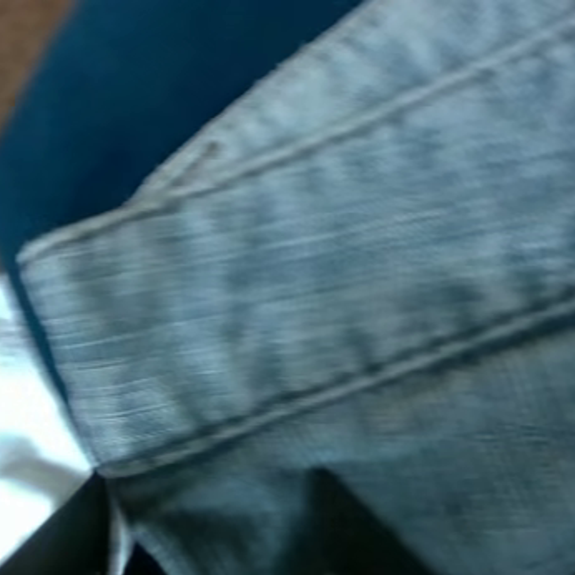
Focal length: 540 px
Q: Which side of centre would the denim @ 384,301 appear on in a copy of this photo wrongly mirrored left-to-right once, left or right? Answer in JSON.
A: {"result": "left"}
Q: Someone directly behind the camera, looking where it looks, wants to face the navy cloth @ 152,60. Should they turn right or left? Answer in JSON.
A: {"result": "left"}
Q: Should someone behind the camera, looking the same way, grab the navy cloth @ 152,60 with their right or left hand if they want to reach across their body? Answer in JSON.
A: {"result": "right"}
